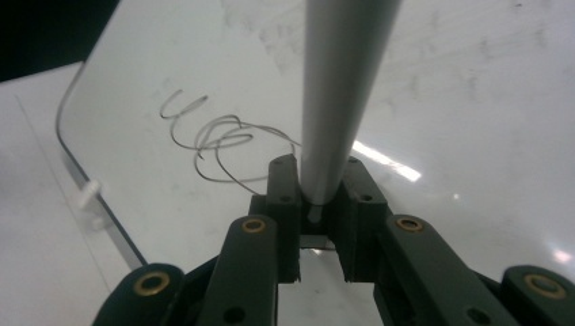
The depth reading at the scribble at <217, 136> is 15.9 cm.
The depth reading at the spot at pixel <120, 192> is 18.8 cm.
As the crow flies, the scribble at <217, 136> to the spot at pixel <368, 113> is 8.1 cm.
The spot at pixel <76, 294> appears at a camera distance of 18.1 cm.
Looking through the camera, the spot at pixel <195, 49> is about 18.7 cm away.
